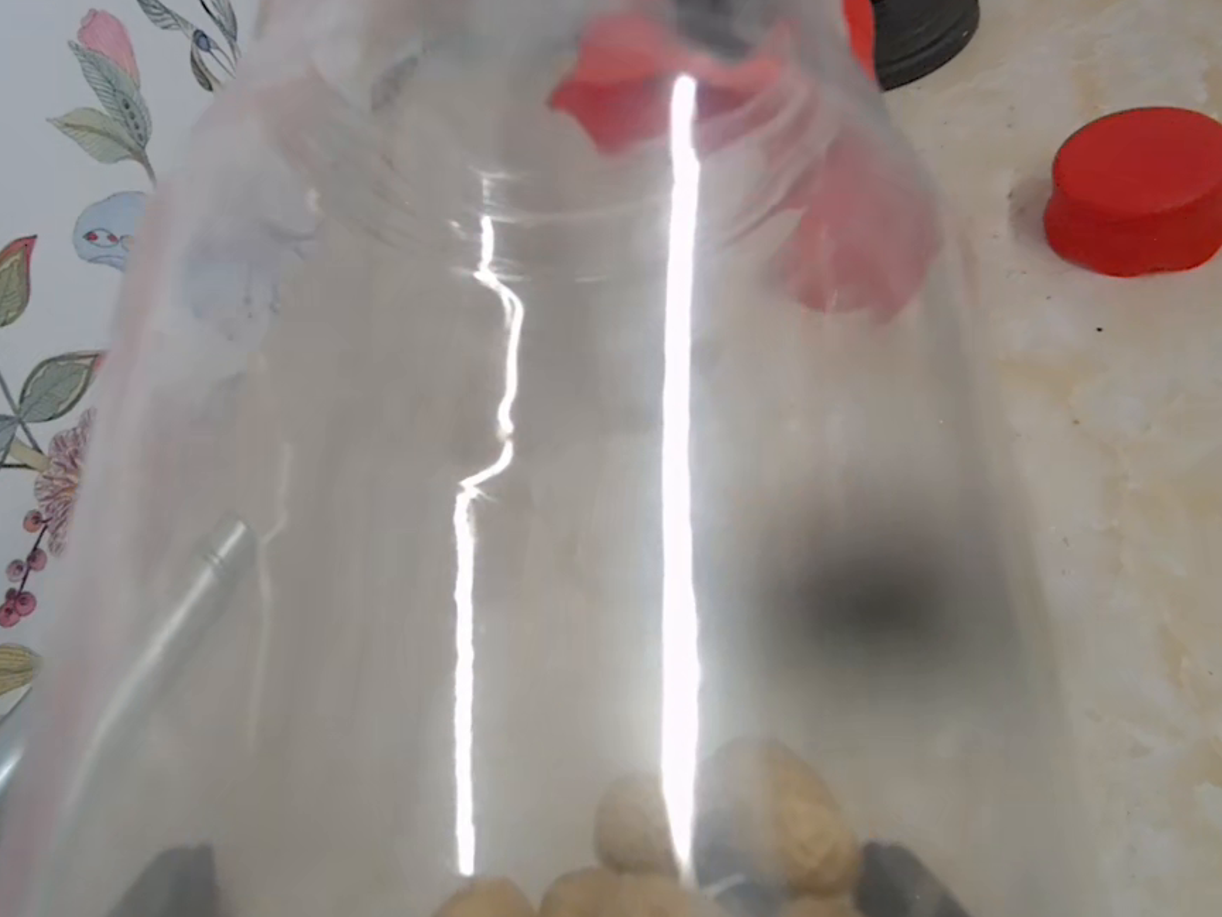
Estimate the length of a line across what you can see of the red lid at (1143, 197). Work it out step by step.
Physical size ~ 6.9 cm
Edge pixels: (1134, 111), (1152, 272)
Size in pixels = sqrt((1152 - 1134)**2 + (272 - 111)**2) = 162 px
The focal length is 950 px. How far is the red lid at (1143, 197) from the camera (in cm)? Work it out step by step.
Distance = focal length * physical size / size in pixels = 950 * 6.9 / 162 = 40.5 cm
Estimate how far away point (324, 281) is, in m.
0.061
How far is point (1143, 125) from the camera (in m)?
0.403
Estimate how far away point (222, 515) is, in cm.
5.5
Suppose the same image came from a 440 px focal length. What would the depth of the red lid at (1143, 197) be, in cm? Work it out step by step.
Distance = focal length * physical size / size in pixels = 440 * 6.9 / 162 = 18.7 cm
